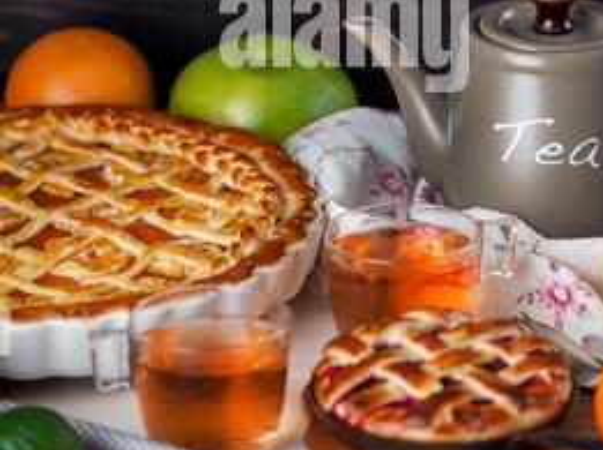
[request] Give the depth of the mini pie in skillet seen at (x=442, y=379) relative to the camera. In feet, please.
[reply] 5.0ft from the camera.
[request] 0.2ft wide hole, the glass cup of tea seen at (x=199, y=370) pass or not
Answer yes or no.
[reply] no
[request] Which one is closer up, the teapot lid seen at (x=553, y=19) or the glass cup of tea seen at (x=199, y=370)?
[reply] The glass cup of tea is closer to the camera.
